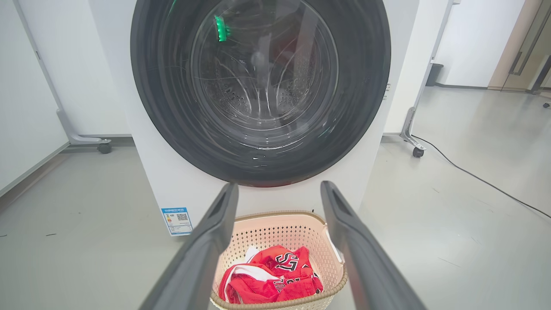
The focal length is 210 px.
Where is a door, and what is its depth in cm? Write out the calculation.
Pixel: (366, 85)
Edges: (138, 93), (384, 93)
Apparent size = 384 - 138 = 246 px
True size: about 46.2 cm
Depth = focal length * true size / apparent size = 210 * 46.2 / 246 = 39.4 cm
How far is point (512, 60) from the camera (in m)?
2.737
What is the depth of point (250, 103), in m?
0.481
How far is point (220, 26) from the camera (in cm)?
38.4
